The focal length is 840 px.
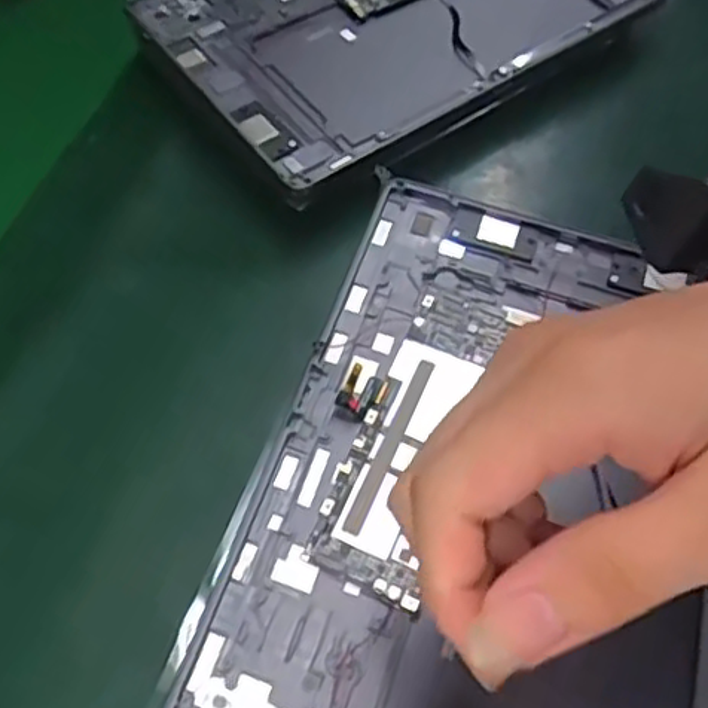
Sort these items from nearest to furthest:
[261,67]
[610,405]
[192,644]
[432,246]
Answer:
[610,405]
[192,644]
[432,246]
[261,67]

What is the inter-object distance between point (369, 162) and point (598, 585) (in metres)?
0.243

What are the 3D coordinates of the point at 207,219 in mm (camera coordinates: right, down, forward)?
(-71, -65, 401)

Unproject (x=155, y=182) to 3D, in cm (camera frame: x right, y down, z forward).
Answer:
(-10.1, -8.7, 41.8)

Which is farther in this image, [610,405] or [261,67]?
[261,67]

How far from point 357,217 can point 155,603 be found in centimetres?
17.9

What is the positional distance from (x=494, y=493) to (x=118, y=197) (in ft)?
0.943

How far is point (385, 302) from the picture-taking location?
35.1 centimetres

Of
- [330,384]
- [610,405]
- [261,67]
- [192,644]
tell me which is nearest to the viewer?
[610,405]

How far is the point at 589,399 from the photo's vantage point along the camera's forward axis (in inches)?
7.50

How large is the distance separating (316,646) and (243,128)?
0.229 m

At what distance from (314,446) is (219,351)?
77mm

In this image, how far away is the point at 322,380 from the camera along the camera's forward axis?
1.083 feet

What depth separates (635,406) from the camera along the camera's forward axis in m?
0.188

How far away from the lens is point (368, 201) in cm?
37.4

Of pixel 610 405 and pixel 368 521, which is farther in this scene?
pixel 368 521

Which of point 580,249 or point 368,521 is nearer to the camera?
point 368,521

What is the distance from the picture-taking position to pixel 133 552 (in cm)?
33.0

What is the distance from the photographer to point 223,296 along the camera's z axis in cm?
38.0

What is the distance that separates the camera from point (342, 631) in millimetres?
286

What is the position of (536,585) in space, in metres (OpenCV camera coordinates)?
(0.040, 0.050, 0.192)

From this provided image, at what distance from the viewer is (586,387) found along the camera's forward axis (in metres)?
0.192

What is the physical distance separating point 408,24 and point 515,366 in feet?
0.919
